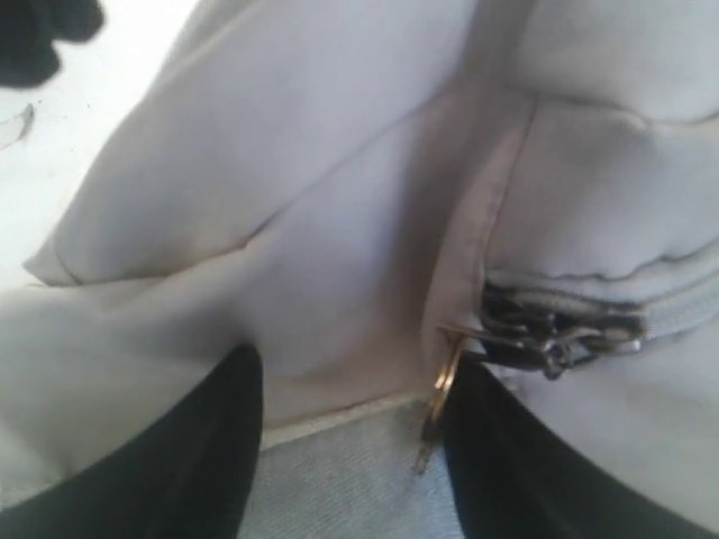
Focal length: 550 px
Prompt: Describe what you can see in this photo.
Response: Pale grey or whitish fabric with folds and stitched seams fills most of the view. On the right there is a dark metal zipper slider with a pull hanging near the tip of a black gripper finger. Another dark finger is blurred at the lower left, and a dark shape shows in the top left corner.

Prompt: What's the range from the camera to the point at pixel (337, 483), in centimeters? Roughly is fine. Say it as you would aloud.
Response: Eleven centimetres

Prompt: I want to know how far the surface at (535, 432) is from the camera. (in centimeters) Roughly is fine. Say it as you would aloud.
Response: Nine centimetres

Prompt: Estimate how far from the lens the surface at (238, 207) is. (in centimeters) Roughly is fine. Say it as you would aloud.
Response: Eleven centimetres

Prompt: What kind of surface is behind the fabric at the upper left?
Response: It is a plain white surface.

Prompt: Which of the surface at (199, 494) or the surface at (198, 225) is the shorter distance from the camera?
Response: The surface at (199, 494)

